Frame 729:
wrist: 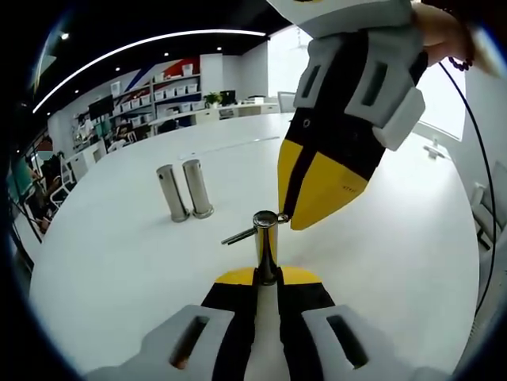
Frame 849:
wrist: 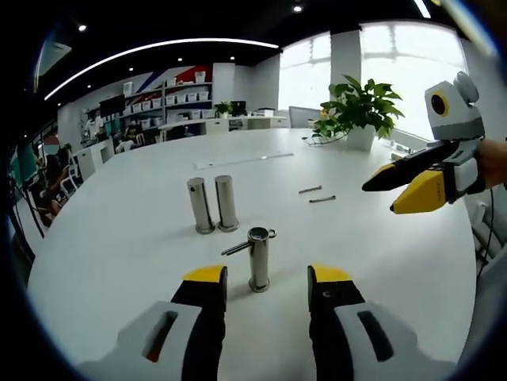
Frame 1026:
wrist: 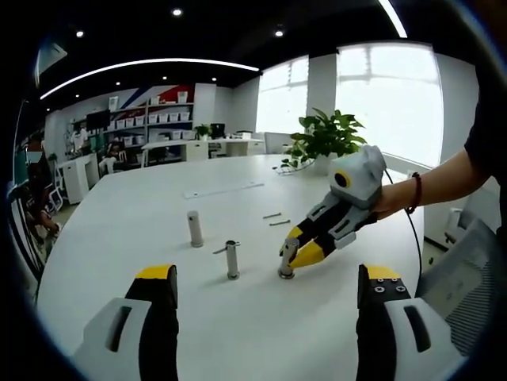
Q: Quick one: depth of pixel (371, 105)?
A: About 191.4 centimeters from the camera.
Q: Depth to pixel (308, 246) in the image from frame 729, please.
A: Roughly 14.8 centimeters.
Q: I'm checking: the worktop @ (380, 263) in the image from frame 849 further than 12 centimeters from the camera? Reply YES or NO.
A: YES
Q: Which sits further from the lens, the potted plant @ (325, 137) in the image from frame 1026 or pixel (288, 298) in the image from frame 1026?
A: The potted plant @ (325, 137) in the image from frame 1026.
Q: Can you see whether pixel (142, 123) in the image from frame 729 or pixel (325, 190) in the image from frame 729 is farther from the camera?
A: It's pixel (142, 123) in the image from frame 729.
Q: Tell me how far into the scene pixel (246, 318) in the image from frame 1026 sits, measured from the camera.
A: Somewhere near 16.0 centimeters.
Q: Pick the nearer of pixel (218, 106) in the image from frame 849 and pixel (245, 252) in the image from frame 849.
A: Should be pixel (245, 252) in the image from frame 849.
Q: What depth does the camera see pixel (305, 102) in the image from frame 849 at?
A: Roughly 332.0 centimeters.
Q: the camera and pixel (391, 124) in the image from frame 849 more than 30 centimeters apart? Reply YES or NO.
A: YES
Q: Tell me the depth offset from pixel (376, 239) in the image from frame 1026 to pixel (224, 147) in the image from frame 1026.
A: By about 413.8 centimeters.
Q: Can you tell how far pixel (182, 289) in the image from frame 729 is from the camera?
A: It's 10.9 centimeters away.
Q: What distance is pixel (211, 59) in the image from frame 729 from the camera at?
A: Maybe 402.0 centimeters.
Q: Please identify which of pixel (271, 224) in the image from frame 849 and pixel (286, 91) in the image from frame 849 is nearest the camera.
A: Closer: pixel (271, 224) in the image from frame 849
